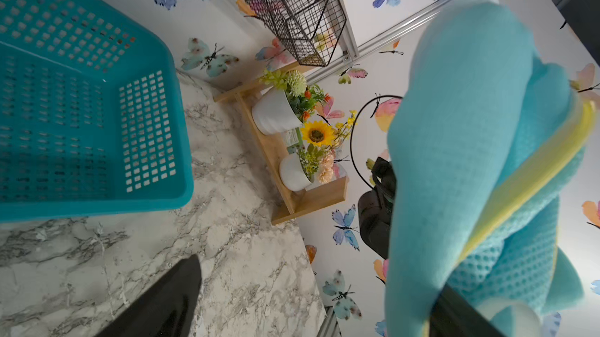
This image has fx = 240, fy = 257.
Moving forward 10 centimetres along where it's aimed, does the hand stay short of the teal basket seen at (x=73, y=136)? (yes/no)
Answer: Yes.
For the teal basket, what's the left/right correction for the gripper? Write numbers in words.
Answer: Thirty centimetres to the left.
